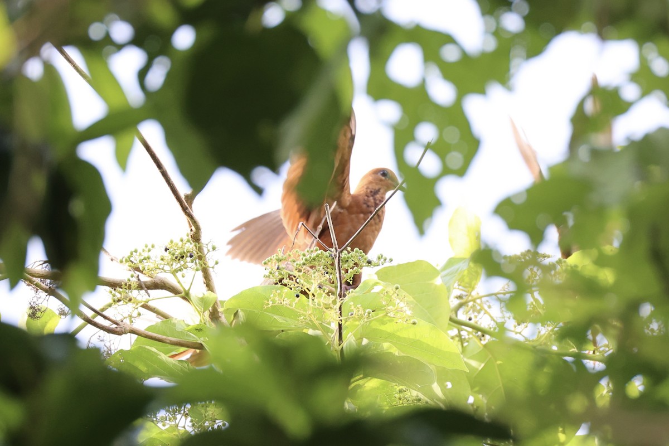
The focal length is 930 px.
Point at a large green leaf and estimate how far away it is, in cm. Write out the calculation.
Position in the image: (416, 342)
Edge pixels: (362, 324), (461, 356)
Apparent span = √((461 − 362)² + (356 − 324)²) = 104 px
Actual span ≈ 10.5 cm
Distance = focal length × actual span ÷ apparent span = 930 × 10.5 ÷ 104 = 93.9 cm
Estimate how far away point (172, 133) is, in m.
0.527
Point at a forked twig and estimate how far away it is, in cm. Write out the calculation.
Position in the image: (338, 251)
Edge pixels: (340, 355), (431, 141)
Apparent span = √((431 − 340)² + (355 − 141)²) = 233 px
Actual span ≈ 23.4 cm
Distance = focal length × actual span ÷ apparent span = 930 × 23.4 ÷ 233 = 93.4 cm
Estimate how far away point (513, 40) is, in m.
0.540
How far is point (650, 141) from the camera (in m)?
0.521
